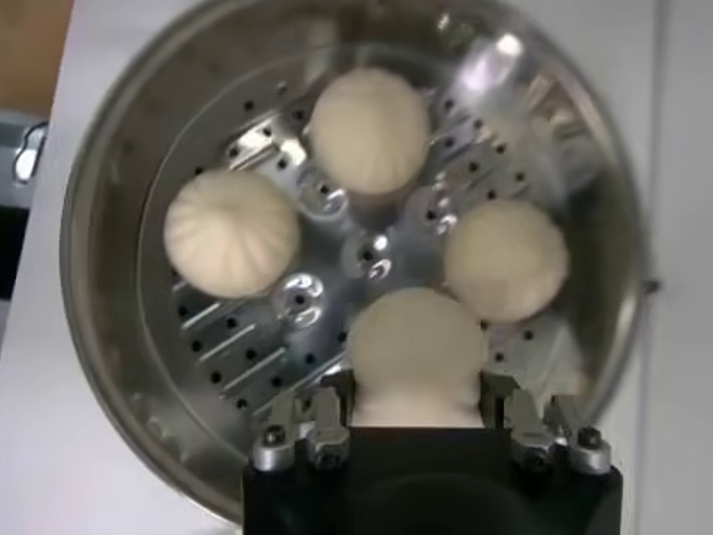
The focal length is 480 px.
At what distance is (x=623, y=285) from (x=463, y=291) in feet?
0.294

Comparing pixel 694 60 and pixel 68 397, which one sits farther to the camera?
pixel 694 60

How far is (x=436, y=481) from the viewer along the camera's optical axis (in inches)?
5.25

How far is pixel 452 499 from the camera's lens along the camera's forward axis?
0.127 meters

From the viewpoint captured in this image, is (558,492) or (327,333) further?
(327,333)

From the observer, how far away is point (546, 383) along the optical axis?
11.64 inches

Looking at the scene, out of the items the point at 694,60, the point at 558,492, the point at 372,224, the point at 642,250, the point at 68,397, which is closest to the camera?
the point at 558,492

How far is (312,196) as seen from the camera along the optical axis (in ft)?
1.033

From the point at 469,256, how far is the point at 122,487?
367mm

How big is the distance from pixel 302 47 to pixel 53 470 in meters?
0.408

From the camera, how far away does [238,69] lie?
0.303 metres

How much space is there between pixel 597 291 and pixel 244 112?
0.815ft

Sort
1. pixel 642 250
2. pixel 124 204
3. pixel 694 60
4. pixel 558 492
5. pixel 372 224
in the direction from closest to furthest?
pixel 558 492
pixel 642 250
pixel 124 204
pixel 372 224
pixel 694 60

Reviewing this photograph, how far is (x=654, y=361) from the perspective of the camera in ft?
1.466

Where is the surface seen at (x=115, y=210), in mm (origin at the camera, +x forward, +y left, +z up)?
(271, 131, 31)

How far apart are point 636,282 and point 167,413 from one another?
0.259 metres

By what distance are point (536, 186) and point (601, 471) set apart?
0.666ft

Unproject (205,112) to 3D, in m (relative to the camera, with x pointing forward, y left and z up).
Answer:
(0.316, 0.097, 0.100)

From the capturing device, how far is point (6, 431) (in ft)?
1.417

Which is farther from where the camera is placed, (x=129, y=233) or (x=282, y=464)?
(x=129, y=233)

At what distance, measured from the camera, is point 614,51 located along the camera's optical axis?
0.495 metres

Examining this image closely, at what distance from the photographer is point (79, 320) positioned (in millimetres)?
234

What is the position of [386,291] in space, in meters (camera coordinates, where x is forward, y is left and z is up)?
(0.309, -0.021, -0.016)
